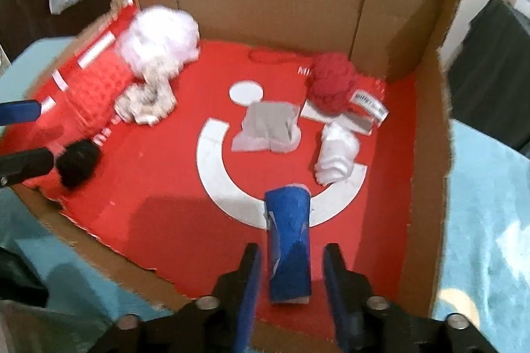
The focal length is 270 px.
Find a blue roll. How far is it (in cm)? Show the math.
Pixel: (289, 243)
Edge pixels: (287, 185), (287, 303)
Size in the image = 303 − 185 = 118 px
Physical size ≈ 7.5 cm
Distance = focal length × physical size ÷ size in the image = 270 × 7.5 ÷ 118 = 17.2 cm
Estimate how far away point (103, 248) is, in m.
0.146
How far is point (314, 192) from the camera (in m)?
0.195
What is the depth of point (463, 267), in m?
0.174
